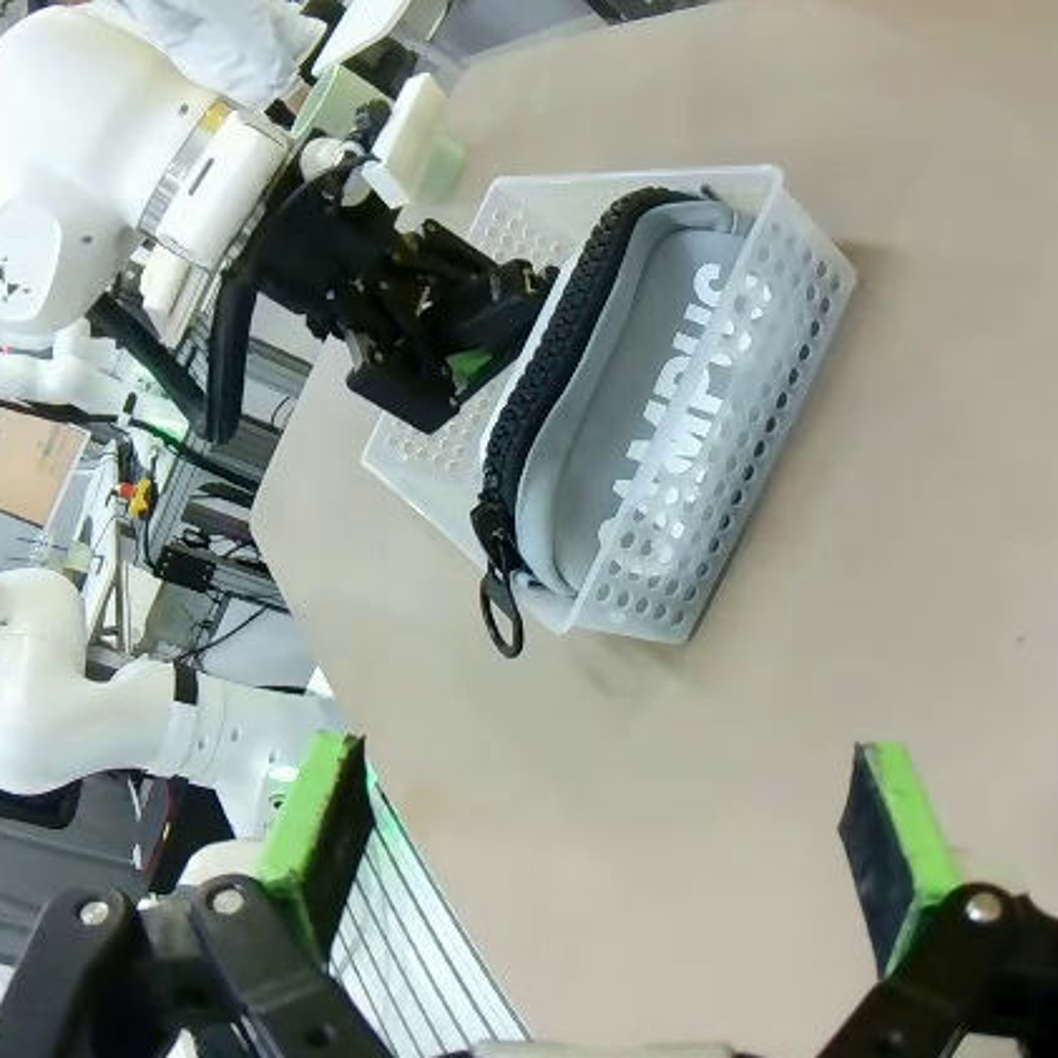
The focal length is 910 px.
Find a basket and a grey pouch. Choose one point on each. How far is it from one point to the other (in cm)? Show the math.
Basket: at (755, 335), depth ≈ 37.3 cm
Grey pouch: at (569, 420), depth ≈ 39.2 cm
Offset in the image plane ≈ 8.5 cm
Depth offset = 39.2 - 37.3 = 1.9 cm
Total distance = sqrt(offset in the image plane^2 + depth offset^2) = sqrt(8.5^2 + 1.9^2) = 8.7 cm
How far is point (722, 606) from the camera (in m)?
0.400
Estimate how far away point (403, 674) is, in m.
0.606
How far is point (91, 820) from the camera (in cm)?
313.2
